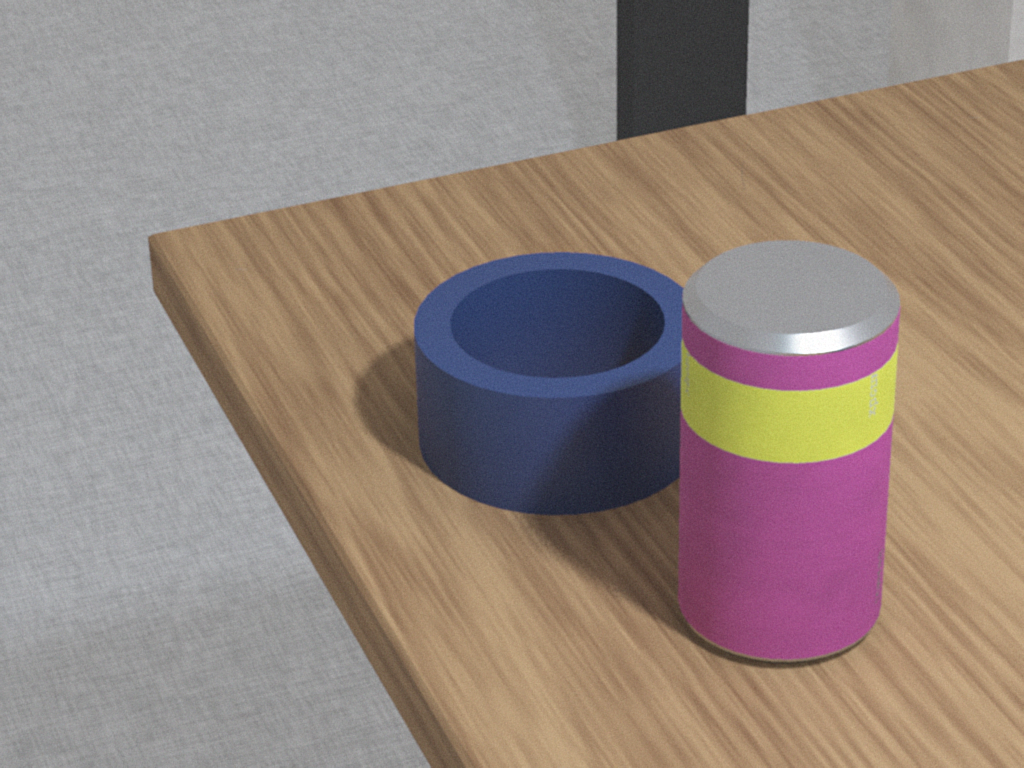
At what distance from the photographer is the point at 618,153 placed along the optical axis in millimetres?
1158

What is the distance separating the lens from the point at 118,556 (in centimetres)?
209.2

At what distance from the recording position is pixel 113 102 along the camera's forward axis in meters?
2.79

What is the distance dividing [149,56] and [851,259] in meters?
2.15

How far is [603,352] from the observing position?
0.99 meters

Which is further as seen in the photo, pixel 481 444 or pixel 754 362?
pixel 481 444

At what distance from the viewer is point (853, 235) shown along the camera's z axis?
3.576ft

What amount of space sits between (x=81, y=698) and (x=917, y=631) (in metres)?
1.18

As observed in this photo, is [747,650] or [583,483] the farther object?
[583,483]

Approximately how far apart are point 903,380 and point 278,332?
24.1 centimetres

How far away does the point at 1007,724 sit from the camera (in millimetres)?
821

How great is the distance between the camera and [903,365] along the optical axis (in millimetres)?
1003

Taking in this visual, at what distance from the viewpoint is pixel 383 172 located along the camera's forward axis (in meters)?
2.64

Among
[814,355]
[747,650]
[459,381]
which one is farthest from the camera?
[459,381]

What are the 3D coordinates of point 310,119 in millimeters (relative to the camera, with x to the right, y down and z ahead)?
(-208, -273, 2750)

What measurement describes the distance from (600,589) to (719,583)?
0.06 metres

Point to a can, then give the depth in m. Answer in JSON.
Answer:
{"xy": [785, 448], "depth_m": 0.801}

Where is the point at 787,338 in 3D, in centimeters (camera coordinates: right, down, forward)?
(8.1, -1.3, 78.5)
